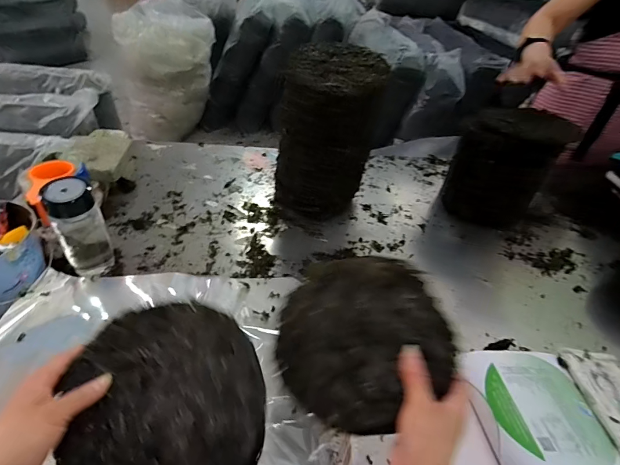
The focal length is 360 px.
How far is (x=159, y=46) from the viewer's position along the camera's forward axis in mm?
1868

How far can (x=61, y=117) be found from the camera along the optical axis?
0.838 metres

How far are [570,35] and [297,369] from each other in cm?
121.1

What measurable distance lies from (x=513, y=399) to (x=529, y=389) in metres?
0.034

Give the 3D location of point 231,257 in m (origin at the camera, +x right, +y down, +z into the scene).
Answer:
(-0.162, 0.050, 0.722)

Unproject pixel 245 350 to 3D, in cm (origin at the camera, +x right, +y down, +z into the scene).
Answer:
(-7.2, 12.9, 39.1)

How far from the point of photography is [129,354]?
37.0 centimetres

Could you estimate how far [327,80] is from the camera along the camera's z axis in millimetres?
680

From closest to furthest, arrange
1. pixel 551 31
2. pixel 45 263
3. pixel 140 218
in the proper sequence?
pixel 45 263 → pixel 140 218 → pixel 551 31

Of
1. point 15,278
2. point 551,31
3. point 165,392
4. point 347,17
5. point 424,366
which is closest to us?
point 165,392

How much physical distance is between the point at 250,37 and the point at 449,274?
194.6 centimetres

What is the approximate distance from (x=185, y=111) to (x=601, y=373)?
2.206 meters

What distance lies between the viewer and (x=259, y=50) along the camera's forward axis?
2.176 meters

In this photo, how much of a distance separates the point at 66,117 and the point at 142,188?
10.40 inches

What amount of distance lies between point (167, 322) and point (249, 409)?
0.433 ft

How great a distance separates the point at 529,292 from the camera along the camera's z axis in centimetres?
76.1

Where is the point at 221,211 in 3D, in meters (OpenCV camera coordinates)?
(-0.206, -0.047, 0.817)

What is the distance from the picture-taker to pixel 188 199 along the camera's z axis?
836mm

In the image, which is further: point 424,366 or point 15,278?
point 15,278

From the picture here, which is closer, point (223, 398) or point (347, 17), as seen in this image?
point (223, 398)

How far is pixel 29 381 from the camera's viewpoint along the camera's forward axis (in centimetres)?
31.9

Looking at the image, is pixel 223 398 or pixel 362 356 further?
pixel 362 356

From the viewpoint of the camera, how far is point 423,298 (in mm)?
443
